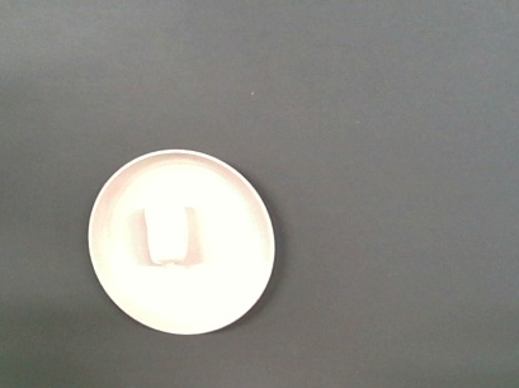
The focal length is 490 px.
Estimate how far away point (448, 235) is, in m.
0.50
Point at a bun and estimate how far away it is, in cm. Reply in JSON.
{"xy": [165, 237], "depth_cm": 49.1}
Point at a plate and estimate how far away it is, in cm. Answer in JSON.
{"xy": [223, 296], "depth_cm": 52.5}
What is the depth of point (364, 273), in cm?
52.1
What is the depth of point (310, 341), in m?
0.55
